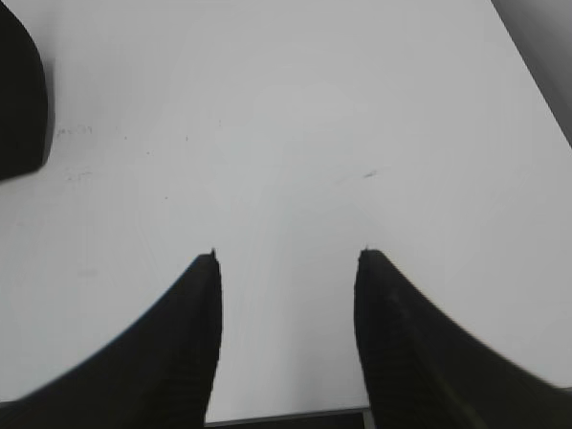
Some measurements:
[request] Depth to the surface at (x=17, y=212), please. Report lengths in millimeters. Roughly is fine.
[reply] 372
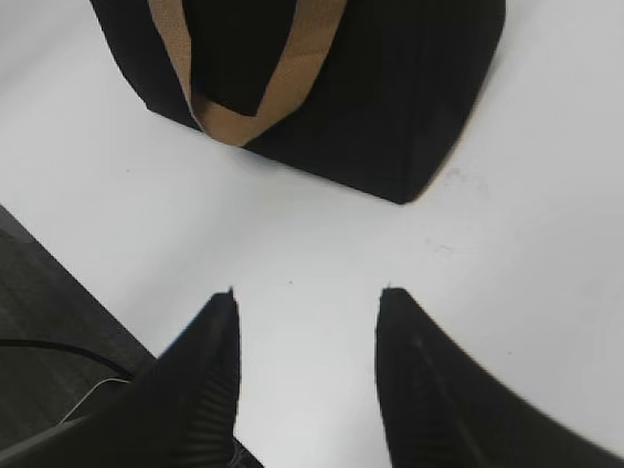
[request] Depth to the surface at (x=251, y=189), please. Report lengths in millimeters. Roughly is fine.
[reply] 403
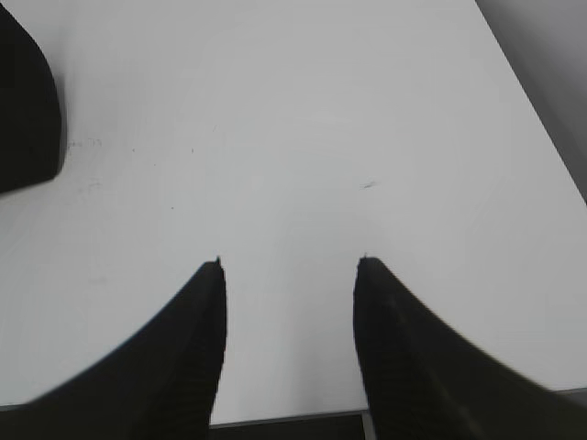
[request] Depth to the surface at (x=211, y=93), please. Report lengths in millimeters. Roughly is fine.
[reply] 422
